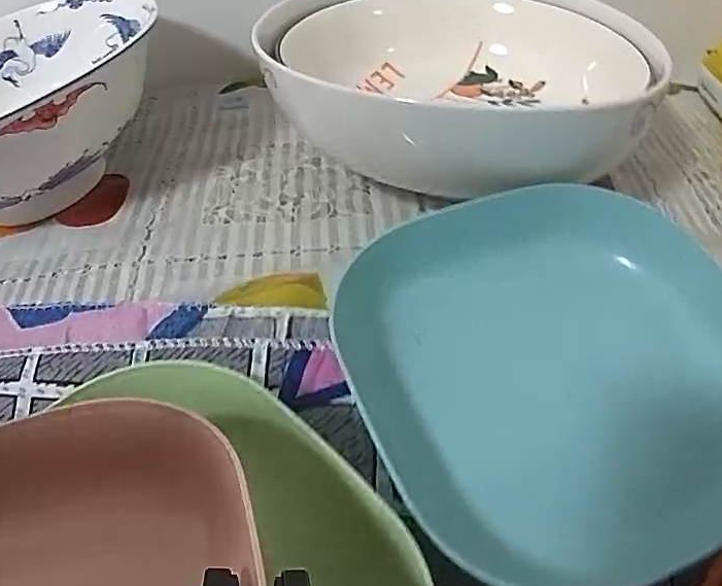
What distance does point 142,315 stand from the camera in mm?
227

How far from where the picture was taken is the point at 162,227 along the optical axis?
0.937 ft

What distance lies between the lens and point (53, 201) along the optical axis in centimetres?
30.1

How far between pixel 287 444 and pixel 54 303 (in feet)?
0.488

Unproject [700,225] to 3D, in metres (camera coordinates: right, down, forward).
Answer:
(0.168, -0.041, 0.282)

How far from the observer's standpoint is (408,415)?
7.54 inches

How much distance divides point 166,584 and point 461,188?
0.188m

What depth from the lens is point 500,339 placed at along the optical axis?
0.216m

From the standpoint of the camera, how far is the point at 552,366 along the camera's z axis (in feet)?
0.685

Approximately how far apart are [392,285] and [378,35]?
0.653 feet

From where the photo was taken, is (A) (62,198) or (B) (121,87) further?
(A) (62,198)

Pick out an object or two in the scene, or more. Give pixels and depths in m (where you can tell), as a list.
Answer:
- crane-patterned bowl [15, 108]
- light blue plate [561, 397]: 0.201 m
- green plate [335, 510]: 0.154 m
- pink plate [36, 551]: 0.136 m

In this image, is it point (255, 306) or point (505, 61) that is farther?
point (505, 61)

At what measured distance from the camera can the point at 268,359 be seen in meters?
0.214

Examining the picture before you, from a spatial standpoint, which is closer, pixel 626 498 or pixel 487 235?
pixel 626 498

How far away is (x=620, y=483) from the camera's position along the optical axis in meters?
0.181

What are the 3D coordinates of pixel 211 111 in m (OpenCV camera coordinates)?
(-0.087, -0.114, 0.372)

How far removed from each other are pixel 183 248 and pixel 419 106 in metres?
0.122
